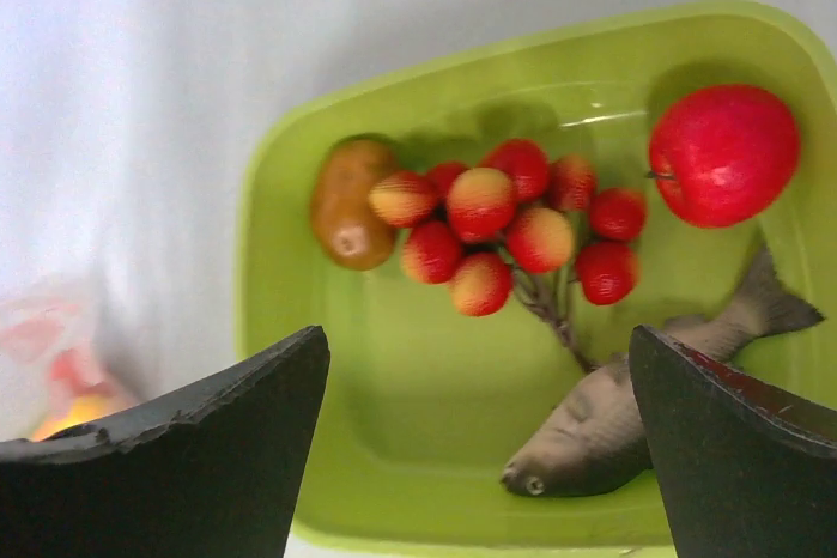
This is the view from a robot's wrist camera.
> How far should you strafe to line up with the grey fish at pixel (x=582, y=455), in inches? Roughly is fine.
right: 2 inches
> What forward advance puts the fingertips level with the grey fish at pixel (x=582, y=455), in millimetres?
26 millimetres
